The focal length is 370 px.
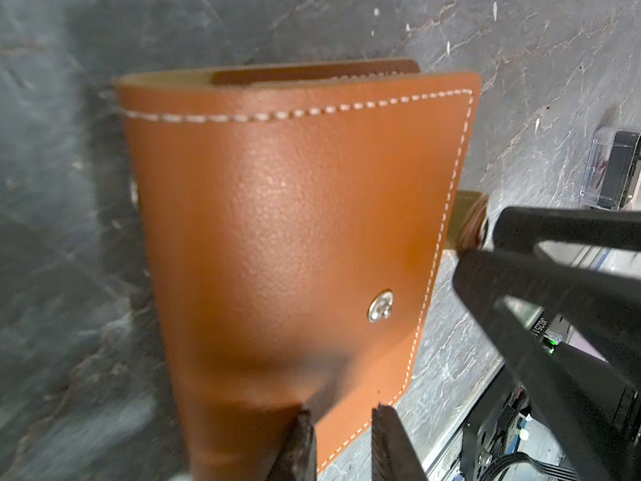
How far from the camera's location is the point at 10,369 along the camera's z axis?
6.5 centimetres

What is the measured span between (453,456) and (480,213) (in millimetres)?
198

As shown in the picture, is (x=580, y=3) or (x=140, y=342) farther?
(x=580, y=3)

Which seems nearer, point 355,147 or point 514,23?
point 355,147

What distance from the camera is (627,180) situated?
26.5 cm

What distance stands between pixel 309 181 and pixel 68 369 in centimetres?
5.3

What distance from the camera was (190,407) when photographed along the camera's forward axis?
3.01 inches

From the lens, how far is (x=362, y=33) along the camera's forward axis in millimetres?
93

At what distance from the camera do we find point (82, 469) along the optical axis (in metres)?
0.078

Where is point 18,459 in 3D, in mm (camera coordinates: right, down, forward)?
(-52, 35, 70)

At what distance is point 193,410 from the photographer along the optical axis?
0.251 feet

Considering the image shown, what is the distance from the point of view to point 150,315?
0.254ft

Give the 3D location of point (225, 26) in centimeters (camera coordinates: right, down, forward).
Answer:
(-1.8, -3.8, 7.1)

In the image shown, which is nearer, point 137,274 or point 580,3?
point 137,274

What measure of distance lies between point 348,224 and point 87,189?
4.6 cm

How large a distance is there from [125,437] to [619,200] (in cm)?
33.6

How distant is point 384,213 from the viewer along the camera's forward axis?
83 mm

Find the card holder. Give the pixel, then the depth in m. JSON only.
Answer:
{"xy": [292, 253], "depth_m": 0.070}
